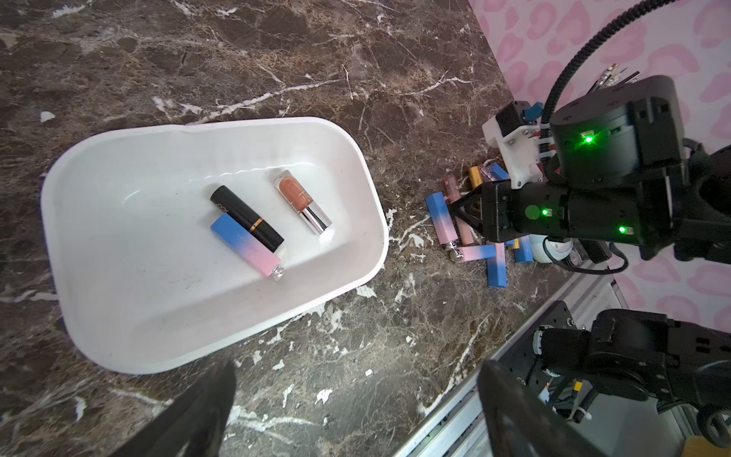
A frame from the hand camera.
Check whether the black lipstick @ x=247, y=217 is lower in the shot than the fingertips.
No.
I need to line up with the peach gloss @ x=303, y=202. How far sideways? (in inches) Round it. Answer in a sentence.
With respect to the gripper tips, the lateral displacement of the peach gloss @ x=303, y=202 is 2 inches left.
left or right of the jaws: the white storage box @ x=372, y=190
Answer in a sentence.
To grasp the white storage box @ x=372, y=190, the jaws have to slide right.
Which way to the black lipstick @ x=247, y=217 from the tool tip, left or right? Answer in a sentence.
Measured against the claw, the black lipstick @ x=247, y=217 lies left.
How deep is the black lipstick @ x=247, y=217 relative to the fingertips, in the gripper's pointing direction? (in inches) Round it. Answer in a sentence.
For the fingertips to be even with the black lipstick @ x=247, y=217, the arm must advance 7 inches.
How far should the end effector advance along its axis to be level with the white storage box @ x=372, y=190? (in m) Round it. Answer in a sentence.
Along the tool axis, the white storage box @ x=372, y=190 sits beyond the tool tip by 0.19 meters.
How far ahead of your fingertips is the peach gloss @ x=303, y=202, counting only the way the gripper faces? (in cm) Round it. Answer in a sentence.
Ignoring sideways offset, the peach gloss @ x=303, y=202 is ahead of the fingertips along the gripper's pointing direction by 20 centimeters.
